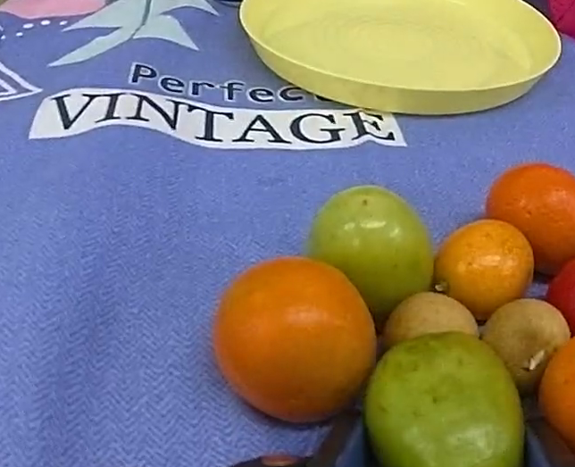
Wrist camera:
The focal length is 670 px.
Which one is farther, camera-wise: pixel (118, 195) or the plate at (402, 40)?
the plate at (402, 40)
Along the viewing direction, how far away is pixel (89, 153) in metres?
0.265 meters
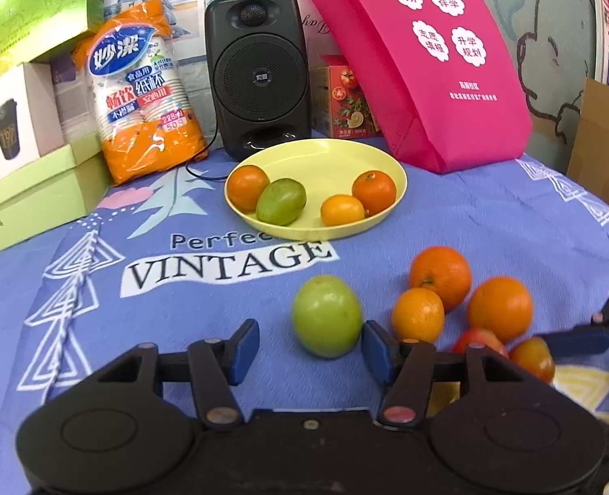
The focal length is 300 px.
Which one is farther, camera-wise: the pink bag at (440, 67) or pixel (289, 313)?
the pink bag at (440, 67)
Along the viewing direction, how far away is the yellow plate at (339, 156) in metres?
0.356 meters
